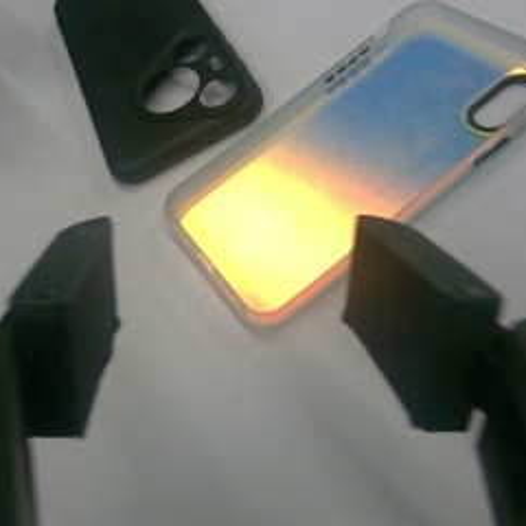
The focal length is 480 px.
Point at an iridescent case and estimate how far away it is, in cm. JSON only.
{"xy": [382, 134], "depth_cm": 19.1}
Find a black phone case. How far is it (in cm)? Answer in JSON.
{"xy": [130, 38], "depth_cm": 25.5}
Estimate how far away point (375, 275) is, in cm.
9.6
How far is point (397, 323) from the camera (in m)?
0.089
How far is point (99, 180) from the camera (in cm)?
23.2
